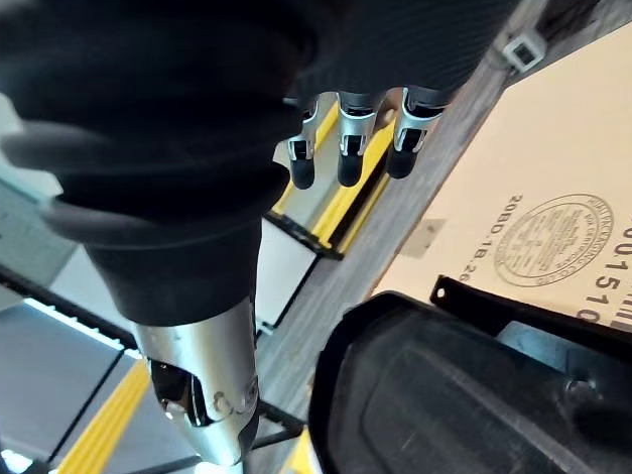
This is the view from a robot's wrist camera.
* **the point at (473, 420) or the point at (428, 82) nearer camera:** point at (428, 82)
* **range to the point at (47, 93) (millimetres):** 45
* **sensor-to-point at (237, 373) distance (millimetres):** 87
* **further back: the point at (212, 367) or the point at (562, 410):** point at (562, 410)
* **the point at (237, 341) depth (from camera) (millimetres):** 83
